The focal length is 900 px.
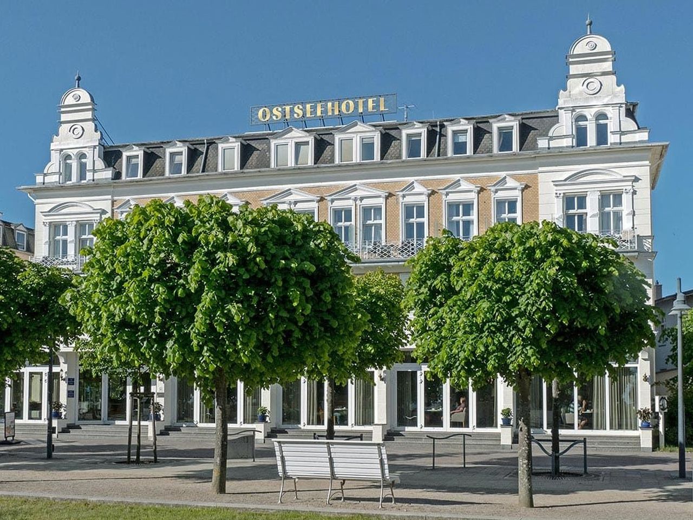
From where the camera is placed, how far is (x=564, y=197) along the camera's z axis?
31750mm

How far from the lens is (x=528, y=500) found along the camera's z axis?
14.0 meters

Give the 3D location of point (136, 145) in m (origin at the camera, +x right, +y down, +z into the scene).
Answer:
(-8.86, -4.81, 37.81)

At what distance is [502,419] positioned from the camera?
1182 inches

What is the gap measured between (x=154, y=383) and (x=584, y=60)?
66.5 feet

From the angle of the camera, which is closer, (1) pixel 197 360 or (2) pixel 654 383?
(1) pixel 197 360

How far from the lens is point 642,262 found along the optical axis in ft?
99.7

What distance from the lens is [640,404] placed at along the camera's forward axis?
2981 cm

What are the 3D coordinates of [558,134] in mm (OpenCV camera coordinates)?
(7573, -4497, 31984)

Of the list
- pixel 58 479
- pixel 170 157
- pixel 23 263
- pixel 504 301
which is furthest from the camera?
pixel 170 157

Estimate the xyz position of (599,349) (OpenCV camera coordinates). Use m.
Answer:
(4.00, 1.42, 14.16)

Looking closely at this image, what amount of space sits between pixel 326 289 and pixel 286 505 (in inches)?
141

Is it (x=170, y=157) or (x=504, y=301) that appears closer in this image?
(x=504, y=301)

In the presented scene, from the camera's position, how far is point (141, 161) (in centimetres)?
3709

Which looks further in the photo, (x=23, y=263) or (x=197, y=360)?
(x=23, y=263)

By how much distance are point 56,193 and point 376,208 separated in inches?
540

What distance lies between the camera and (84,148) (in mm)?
37781

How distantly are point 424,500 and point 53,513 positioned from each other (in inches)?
231

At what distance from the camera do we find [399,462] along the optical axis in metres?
22.8

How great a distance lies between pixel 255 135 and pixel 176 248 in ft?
75.1

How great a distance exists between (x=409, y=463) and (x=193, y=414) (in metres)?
14.8

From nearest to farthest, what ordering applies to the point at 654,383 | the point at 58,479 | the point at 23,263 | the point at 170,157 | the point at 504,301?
the point at 504,301, the point at 58,479, the point at 23,263, the point at 654,383, the point at 170,157

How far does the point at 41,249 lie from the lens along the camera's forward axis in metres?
37.1
